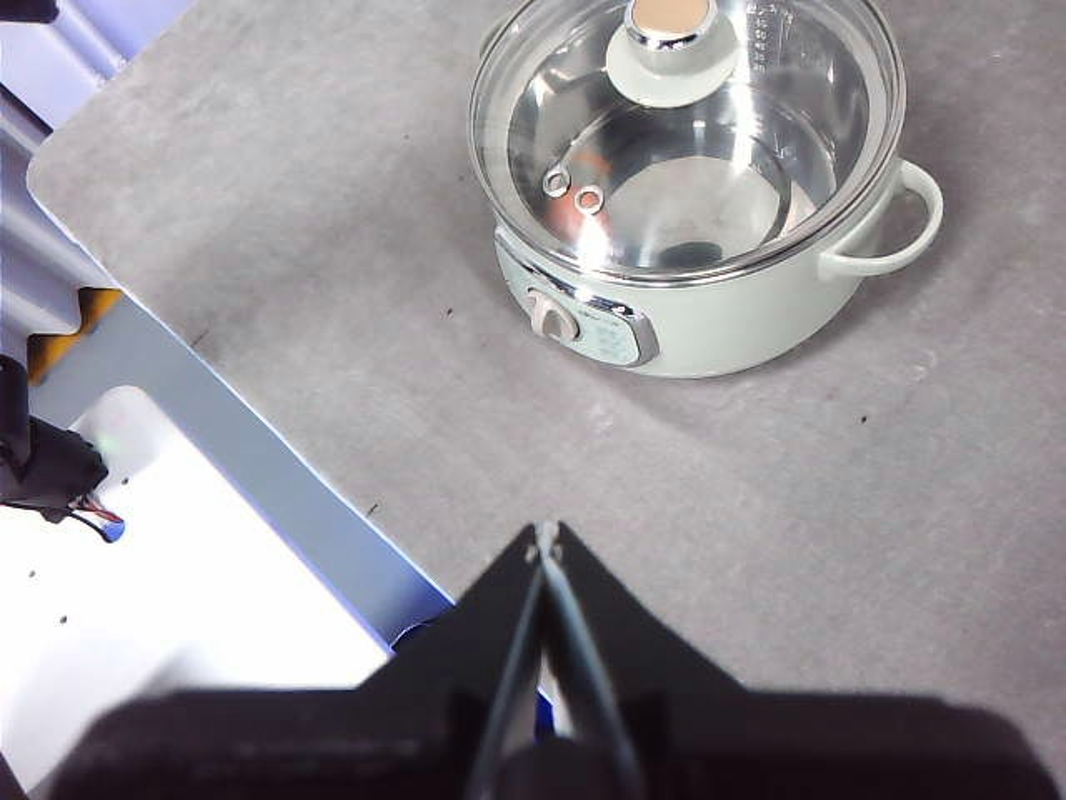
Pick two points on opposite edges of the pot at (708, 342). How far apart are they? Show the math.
Real size ≈ 24.6 cm
Edge pixels: (483, 190), (940, 190)
Apparent size = 940 - 483 = 457 px
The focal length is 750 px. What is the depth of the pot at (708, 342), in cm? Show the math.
Depth = focal length × real size / apparent size = 750 × 24.6 / 457 = 40.4 cm
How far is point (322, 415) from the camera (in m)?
0.56
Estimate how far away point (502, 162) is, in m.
0.46
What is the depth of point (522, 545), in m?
0.12
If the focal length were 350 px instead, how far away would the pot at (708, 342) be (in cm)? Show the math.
Depth = focal length × real size / apparent size = 350 × 24.6 / 457 = 18.8 cm
